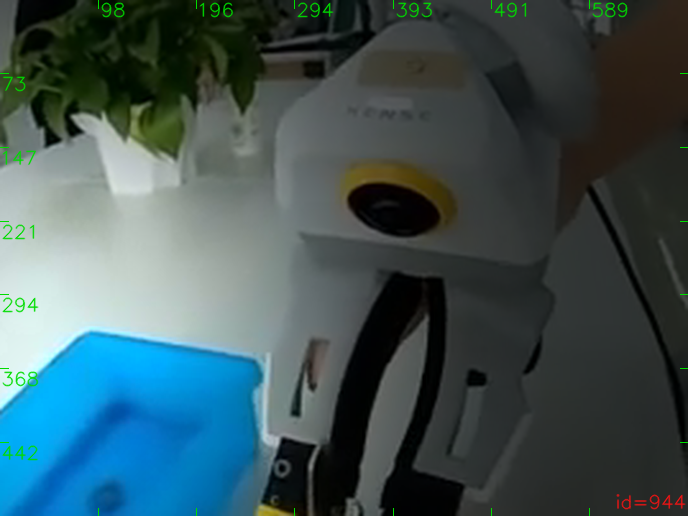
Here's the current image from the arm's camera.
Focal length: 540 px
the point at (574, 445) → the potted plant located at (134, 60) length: 586 mm
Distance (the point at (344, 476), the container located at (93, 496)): 164 mm
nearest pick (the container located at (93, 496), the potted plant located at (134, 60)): the container
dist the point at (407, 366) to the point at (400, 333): 170 mm
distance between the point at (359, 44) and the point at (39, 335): 1799 mm
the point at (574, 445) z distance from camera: 267 mm
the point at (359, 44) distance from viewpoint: 1932 mm
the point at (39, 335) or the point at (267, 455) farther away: the point at (39, 335)
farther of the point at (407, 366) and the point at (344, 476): the point at (407, 366)
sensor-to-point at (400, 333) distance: 176 mm
